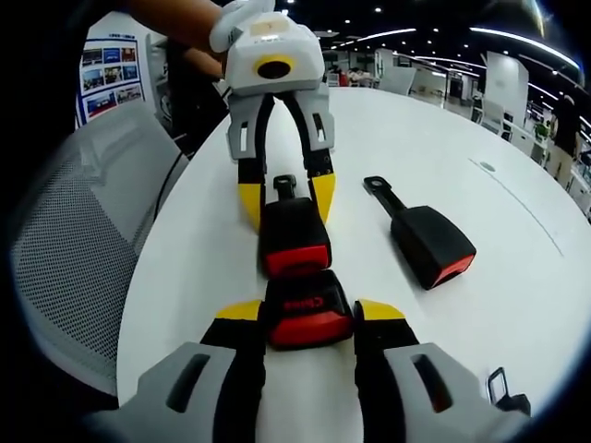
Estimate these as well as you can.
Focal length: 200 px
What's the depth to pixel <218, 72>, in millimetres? 755 millimetres
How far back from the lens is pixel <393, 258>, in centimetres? 14.7 centimetres
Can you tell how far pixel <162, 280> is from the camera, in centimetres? 14.4 centimetres
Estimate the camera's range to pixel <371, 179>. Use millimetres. 230 millimetres
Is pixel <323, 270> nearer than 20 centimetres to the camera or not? yes
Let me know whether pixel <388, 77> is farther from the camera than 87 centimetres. yes
